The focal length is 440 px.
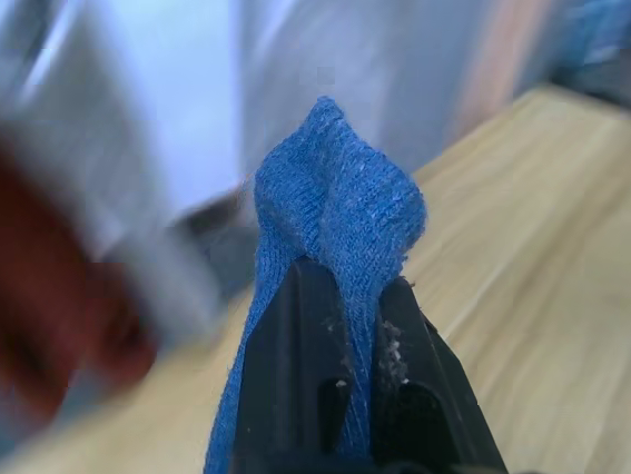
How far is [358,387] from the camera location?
0.068 metres

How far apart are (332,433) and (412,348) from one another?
1.8cm

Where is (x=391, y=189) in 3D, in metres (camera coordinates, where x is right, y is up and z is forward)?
(0.013, 0.008, 0.080)

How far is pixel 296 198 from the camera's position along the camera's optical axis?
9.8 cm

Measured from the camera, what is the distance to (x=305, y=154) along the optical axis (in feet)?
0.350

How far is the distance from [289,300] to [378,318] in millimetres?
14

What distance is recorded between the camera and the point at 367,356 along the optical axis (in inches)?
2.73

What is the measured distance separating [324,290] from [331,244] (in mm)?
11

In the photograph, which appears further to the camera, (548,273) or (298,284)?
(548,273)

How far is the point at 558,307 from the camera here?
0.958 feet

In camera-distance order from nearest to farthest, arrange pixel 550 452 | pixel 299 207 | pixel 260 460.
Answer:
pixel 260 460 → pixel 299 207 → pixel 550 452

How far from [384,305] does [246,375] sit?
2.5 cm

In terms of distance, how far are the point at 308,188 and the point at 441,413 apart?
55 millimetres

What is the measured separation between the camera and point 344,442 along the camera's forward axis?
66 millimetres

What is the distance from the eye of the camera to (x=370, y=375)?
2.70 inches

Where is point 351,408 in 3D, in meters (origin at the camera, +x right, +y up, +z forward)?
(0.005, -0.026, 0.067)

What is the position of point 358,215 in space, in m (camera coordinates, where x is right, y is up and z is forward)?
(0.007, 0.004, 0.078)

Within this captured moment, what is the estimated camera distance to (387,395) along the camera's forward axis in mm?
65

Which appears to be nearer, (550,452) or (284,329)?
(284,329)

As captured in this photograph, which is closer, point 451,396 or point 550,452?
point 451,396

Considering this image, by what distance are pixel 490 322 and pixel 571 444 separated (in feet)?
0.258

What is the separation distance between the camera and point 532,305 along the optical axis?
0.292 meters

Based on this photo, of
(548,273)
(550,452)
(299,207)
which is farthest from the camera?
(548,273)
